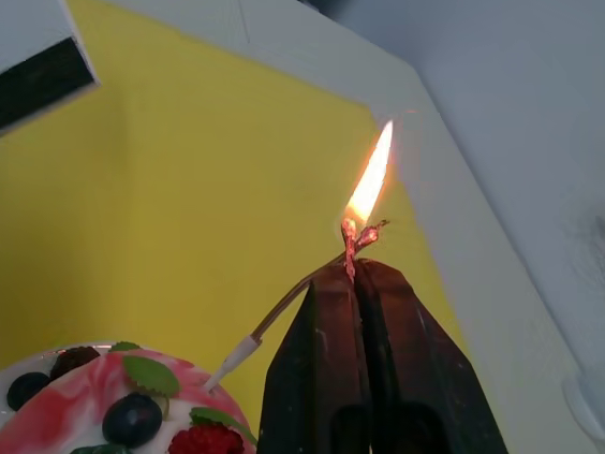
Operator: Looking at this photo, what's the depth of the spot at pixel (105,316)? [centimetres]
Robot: Approximately 20.4 centimetres
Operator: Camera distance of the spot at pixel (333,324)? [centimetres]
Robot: Approximately 7.1 centimetres
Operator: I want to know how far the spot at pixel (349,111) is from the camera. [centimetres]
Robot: Approximately 49.4 centimetres
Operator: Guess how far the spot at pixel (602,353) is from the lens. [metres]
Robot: Approximately 0.481 metres
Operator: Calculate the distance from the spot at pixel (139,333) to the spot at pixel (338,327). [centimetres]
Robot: Approximately 16.6 centimetres
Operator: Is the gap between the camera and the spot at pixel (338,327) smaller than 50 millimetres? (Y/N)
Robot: N
